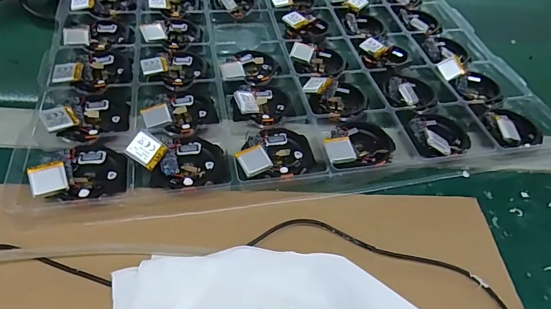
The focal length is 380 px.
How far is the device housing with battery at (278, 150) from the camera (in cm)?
29.3
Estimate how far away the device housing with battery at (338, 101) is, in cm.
33.7
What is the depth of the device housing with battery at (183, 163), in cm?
27.5
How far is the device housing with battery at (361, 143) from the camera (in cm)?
30.5
